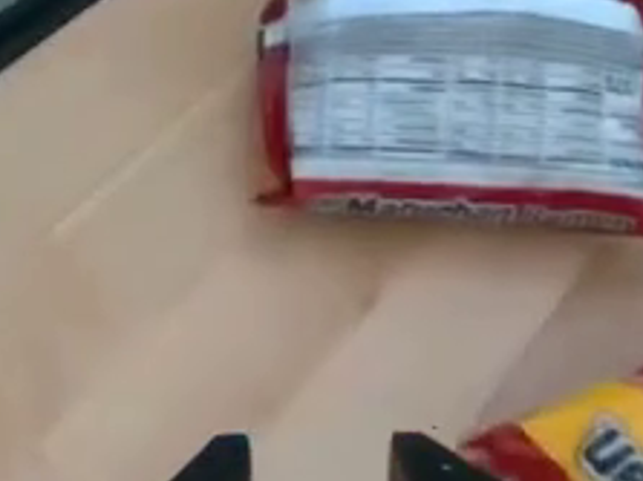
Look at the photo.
- The surface at (307,108) — depth in inches? Number only.
= 11.7
- The surface at (209,64) — depth in inches? Number only.
= 13.3
- The surface at (586,205) — depth in inches? Number only.
= 11.9
- The surface at (44,401) — depth in inches? Number only.
= 10.1
- The surface at (281,292) — depth in inches? Number only.
= 11.5
- The surface at (292,257) — depth in inches? Number only.
= 11.8
- Could you work out the distance between the surface at (44,401) and the surface at (105,372) in inches? Number only.
= 0.8
